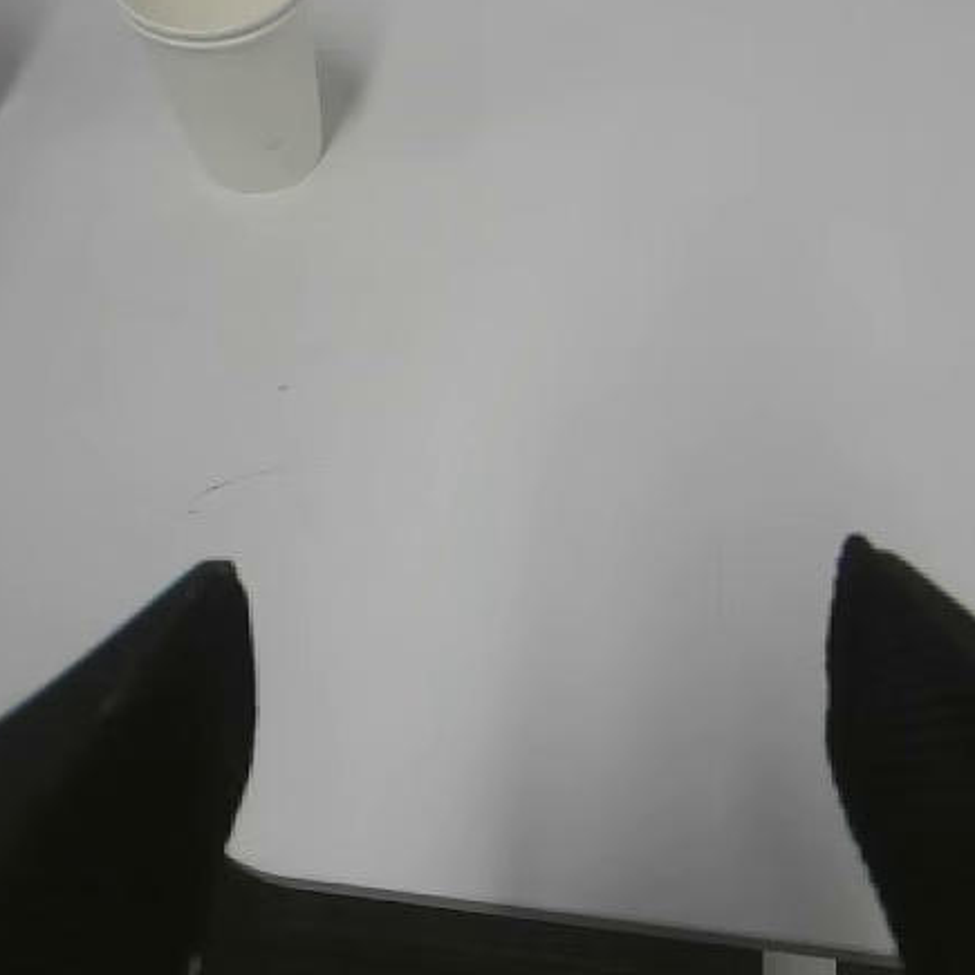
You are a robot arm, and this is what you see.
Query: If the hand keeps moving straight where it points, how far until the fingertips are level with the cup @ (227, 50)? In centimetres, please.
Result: roughly 32.0 cm
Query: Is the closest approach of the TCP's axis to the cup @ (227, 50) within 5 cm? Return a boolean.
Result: false
